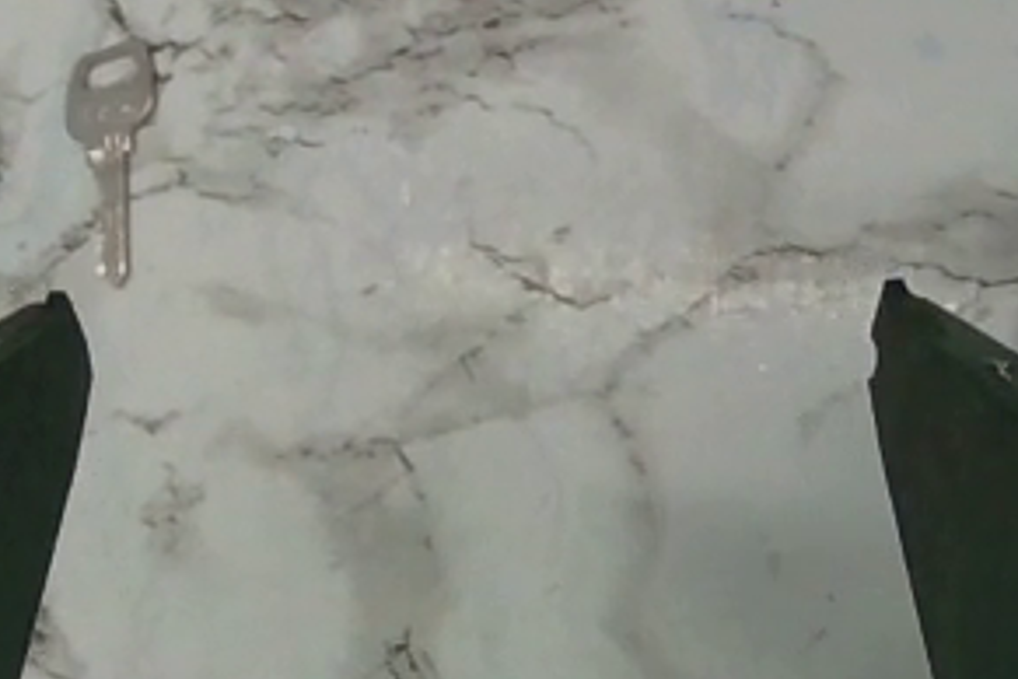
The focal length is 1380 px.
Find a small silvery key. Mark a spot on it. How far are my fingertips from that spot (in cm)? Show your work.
Where the fingertips would meet: at (474, 340), depth ≈ 14.9 cm
Small silvery key: at (113, 82), depth ≈ 29.7 cm
Ahead = object depth - fingertip depth = 29.7 - 14.9 = 14.8 cm
Right of the fingertips ≈ -8.4 cm
Down from the fingertips ≈ -3.6 cm
Total distance = √(ahead² + right² + down²) = √(14.8² + (-8.4)² + (-3.6)²) = 17.4 cm
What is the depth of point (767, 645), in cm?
20.6
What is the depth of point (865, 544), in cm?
20.3
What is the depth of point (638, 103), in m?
0.24
